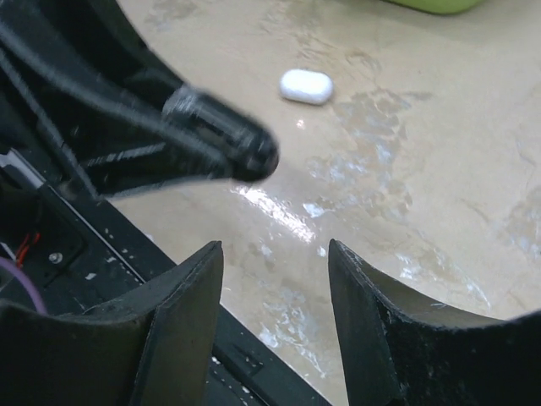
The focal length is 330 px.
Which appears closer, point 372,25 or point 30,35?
point 30,35

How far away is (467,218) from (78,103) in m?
0.338

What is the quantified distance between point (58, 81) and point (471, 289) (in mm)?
345

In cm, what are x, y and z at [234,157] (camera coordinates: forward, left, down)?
(17.3, 2.2, -2.6)

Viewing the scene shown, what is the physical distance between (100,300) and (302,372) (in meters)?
0.235

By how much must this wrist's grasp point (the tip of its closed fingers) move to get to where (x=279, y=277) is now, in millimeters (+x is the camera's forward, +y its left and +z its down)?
(194, -4, 54)

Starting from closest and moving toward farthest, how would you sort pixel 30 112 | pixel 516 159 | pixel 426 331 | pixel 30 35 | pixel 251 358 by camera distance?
pixel 426 331
pixel 30 35
pixel 30 112
pixel 251 358
pixel 516 159

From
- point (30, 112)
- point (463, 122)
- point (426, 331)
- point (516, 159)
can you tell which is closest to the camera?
point (426, 331)

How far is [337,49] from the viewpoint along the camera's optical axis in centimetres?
44.1

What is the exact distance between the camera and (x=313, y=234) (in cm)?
35.4

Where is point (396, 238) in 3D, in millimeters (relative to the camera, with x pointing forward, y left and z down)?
(336, -120, 30)

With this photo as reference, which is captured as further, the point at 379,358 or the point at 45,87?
the point at 45,87

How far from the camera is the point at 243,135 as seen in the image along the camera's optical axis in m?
0.173

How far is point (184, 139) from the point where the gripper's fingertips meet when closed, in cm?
7.1

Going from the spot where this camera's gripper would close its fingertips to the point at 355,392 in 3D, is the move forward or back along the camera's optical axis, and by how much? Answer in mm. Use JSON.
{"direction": "back", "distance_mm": 53}

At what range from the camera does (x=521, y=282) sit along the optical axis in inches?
11.79

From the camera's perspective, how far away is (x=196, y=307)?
0.101 m

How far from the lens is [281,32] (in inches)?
18.62

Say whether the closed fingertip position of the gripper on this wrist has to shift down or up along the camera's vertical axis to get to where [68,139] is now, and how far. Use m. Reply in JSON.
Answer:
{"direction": "up", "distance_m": 0.052}

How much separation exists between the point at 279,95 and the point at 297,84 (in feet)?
0.117

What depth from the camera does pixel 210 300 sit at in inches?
4.75

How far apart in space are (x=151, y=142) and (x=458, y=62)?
392mm

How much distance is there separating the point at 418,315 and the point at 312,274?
0.275m

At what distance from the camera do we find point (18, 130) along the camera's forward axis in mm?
165

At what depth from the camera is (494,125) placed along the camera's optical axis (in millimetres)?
360

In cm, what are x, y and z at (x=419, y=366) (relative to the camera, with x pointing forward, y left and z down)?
(5.6, -2.4, 2.7)

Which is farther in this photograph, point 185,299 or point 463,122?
point 463,122
